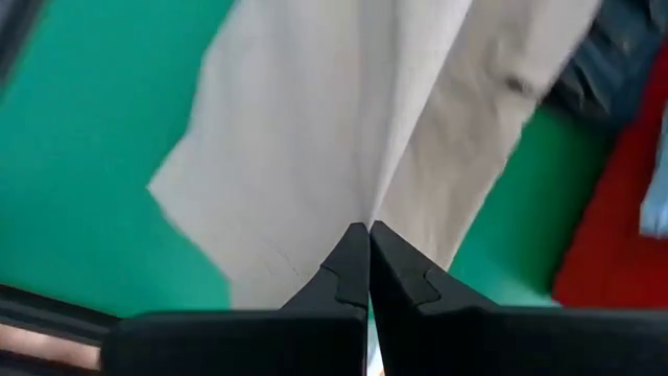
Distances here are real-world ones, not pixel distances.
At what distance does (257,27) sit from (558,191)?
41.6 centimetres

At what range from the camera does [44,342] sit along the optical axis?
295 millimetres

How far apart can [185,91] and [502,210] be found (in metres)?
0.383

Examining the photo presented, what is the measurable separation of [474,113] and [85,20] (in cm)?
37.6

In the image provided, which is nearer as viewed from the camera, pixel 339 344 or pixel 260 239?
pixel 339 344

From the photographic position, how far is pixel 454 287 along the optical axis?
0.065 metres

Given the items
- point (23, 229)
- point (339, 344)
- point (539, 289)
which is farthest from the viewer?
point (539, 289)

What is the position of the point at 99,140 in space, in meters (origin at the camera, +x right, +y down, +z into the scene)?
(-0.203, -0.041, 0.292)

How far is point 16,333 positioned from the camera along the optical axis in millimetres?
289

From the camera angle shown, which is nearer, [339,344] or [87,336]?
[339,344]

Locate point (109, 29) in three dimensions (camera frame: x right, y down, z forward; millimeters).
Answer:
(-188, -133, 281)

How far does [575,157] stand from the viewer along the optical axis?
43.8cm

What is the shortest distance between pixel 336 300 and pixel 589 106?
1.463ft

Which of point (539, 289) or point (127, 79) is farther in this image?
point (539, 289)

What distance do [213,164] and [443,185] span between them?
0.813 feet

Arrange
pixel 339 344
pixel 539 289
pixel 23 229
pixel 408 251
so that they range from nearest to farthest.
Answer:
pixel 339 344 < pixel 408 251 < pixel 23 229 < pixel 539 289

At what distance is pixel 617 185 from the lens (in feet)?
1.366

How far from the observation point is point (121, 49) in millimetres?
286

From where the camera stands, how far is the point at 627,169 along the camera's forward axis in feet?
1.351

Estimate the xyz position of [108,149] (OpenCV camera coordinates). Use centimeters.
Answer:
(-19.7, -3.3, 29.5)

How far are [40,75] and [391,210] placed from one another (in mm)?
338

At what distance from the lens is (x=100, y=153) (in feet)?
0.962

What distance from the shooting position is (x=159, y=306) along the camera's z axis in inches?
12.84
